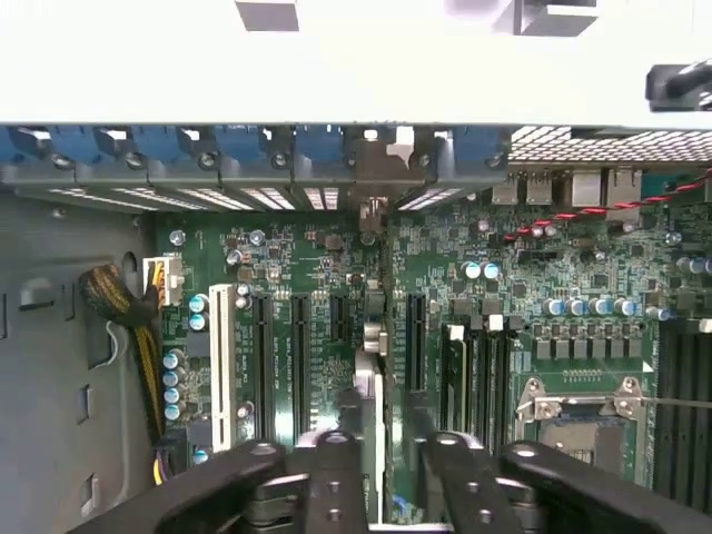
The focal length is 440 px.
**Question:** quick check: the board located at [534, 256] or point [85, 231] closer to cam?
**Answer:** Between the board located at [534, 256] and point [85, 231], the one that comes first in depth is point [85, 231].

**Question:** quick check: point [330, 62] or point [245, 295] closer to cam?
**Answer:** Between point [330, 62] and point [245, 295], the one that comes first in depth is point [330, 62].

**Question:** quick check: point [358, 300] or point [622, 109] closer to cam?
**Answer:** Between point [358, 300] and point [622, 109], the one that comes first in depth is point [622, 109].

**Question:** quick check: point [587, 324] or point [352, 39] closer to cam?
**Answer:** Between point [587, 324] and point [352, 39], the one that comes first in depth is point [352, 39].

